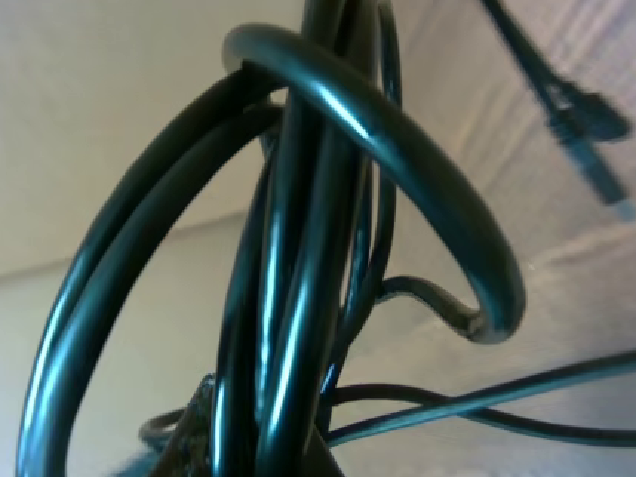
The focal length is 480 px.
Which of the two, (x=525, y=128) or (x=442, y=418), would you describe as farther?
(x=442, y=418)

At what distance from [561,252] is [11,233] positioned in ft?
2.629

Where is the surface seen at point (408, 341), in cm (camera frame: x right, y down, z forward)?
(10.4, 12.1, 58.4)

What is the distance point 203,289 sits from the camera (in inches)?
39.57

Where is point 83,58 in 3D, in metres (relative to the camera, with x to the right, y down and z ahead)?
(-0.254, -0.196, 0.491)

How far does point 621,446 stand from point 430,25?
0.339 m

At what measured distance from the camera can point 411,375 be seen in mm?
603

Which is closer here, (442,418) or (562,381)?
(562,381)

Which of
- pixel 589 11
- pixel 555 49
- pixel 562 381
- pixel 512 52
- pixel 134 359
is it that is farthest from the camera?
pixel 134 359

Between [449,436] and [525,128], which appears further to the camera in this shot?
[449,436]

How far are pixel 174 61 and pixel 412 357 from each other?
0.452 m

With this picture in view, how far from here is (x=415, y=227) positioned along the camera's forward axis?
0.502 meters

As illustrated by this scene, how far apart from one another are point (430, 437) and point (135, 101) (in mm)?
556

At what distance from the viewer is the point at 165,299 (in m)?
0.979

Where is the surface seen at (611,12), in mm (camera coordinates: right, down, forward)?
(160, -124, 278)

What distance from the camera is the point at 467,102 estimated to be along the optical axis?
38.7cm

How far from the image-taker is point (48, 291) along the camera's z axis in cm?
95.1

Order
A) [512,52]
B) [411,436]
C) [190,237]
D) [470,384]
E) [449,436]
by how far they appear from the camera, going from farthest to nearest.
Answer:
[190,237] > [411,436] > [449,436] > [470,384] > [512,52]

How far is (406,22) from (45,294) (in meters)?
0.889

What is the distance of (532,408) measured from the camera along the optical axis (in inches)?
17.18

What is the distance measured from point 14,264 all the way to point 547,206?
2.973ft

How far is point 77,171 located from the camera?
675 mm

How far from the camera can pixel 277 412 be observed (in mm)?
61
